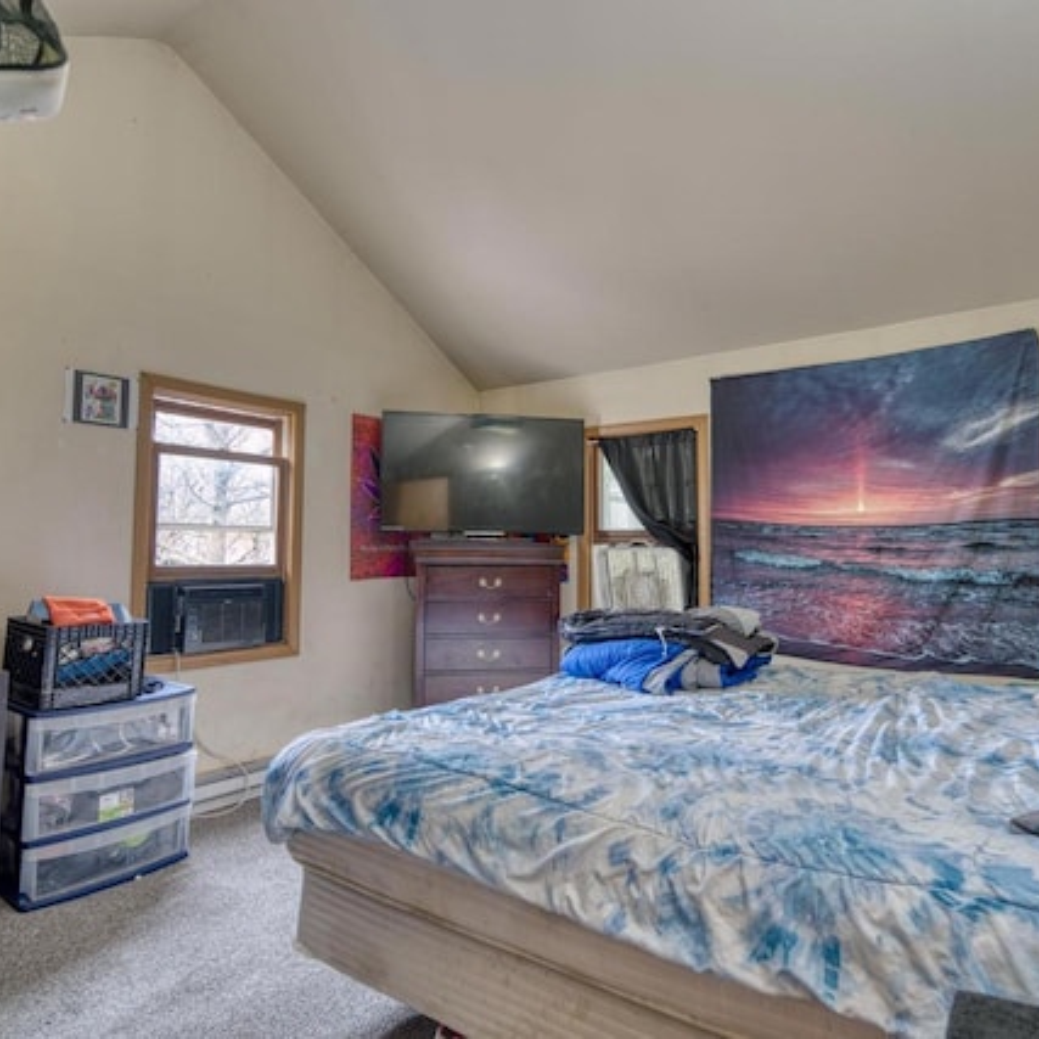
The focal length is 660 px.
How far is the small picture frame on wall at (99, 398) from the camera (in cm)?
271.5
